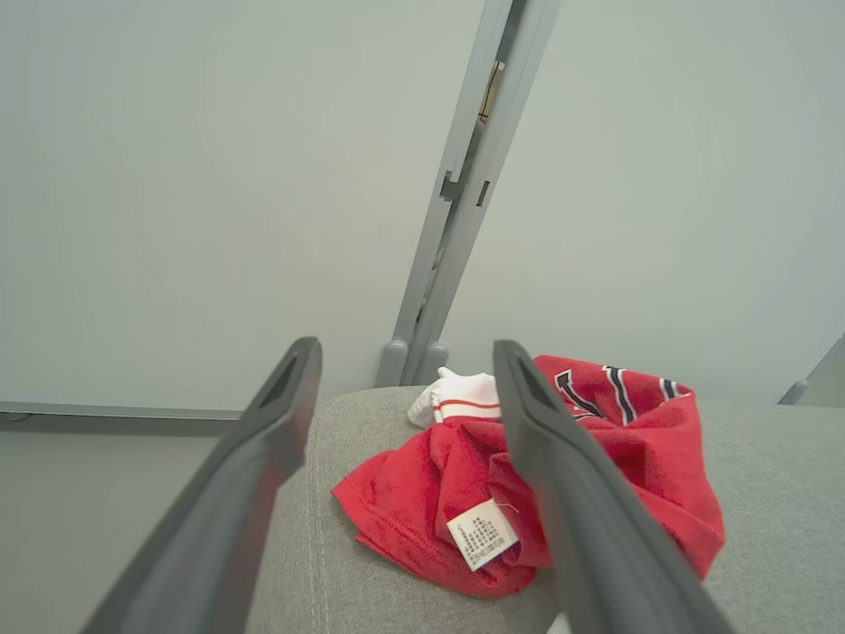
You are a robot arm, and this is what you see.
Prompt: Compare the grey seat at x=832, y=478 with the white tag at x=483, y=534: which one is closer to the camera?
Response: The white tag

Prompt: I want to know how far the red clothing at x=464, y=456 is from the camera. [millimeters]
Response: 255 mm

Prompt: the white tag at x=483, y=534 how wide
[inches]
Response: 1.1 in

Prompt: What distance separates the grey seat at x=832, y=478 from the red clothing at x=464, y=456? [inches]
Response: 15.7 in

